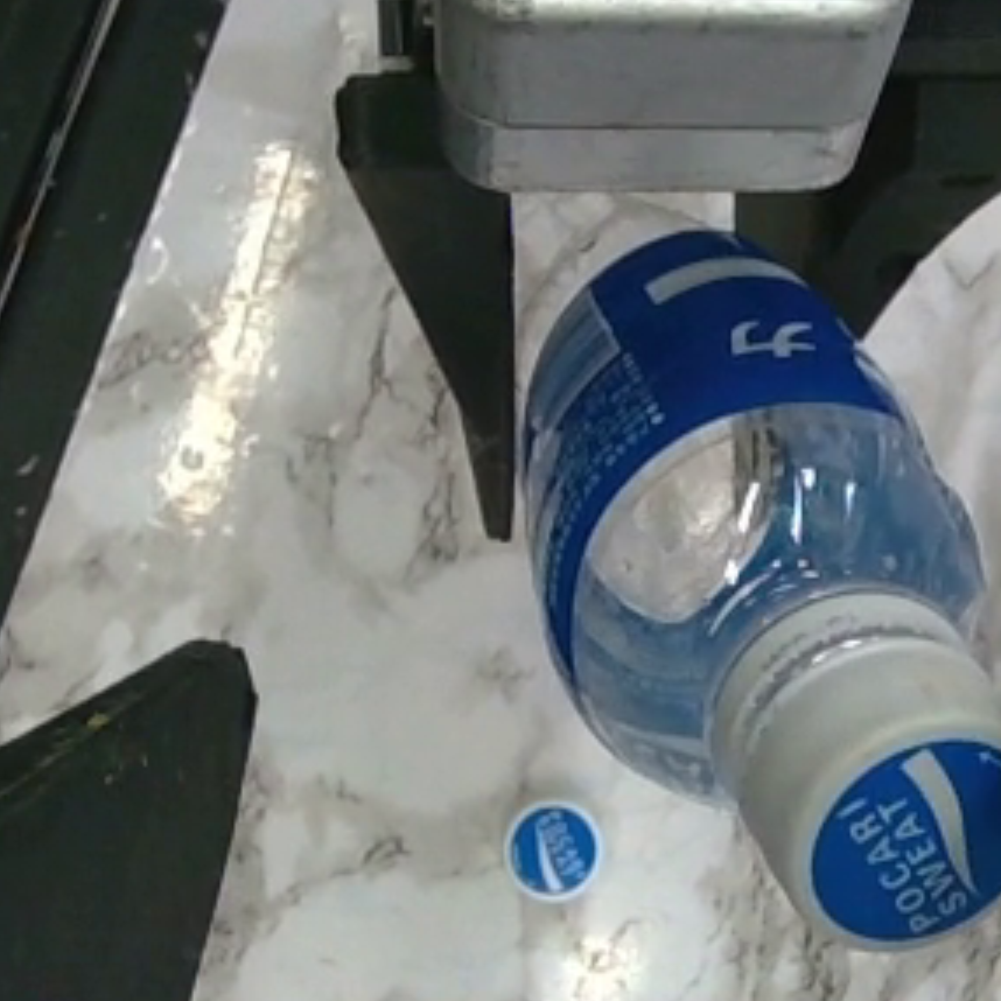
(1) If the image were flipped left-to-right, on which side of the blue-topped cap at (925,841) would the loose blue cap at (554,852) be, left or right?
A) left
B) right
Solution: B) right
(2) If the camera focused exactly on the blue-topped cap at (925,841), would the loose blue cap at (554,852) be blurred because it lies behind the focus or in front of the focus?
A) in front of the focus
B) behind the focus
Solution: B) behind the focus
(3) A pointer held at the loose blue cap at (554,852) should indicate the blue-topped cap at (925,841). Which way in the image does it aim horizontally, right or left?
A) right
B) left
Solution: A) right
